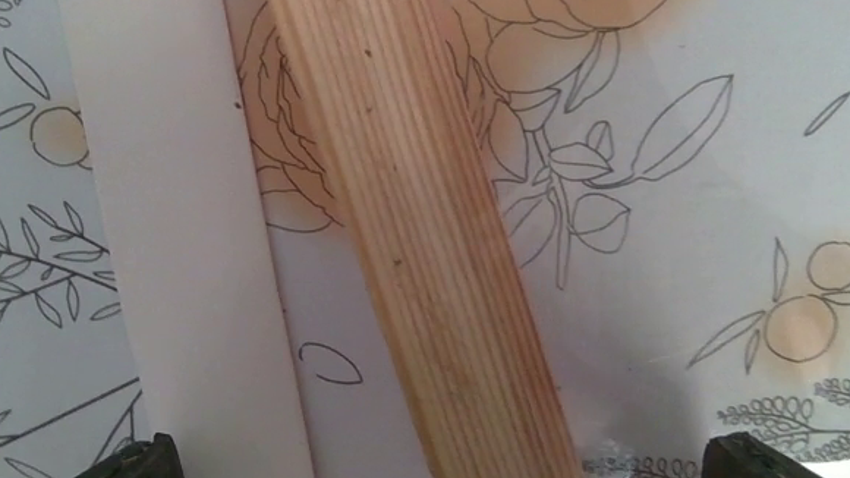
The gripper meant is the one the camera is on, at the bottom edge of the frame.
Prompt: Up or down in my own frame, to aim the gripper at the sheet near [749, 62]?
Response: Up

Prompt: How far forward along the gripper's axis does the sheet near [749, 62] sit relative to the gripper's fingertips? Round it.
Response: 3 cm

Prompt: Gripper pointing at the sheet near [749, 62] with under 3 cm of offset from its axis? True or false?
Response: False

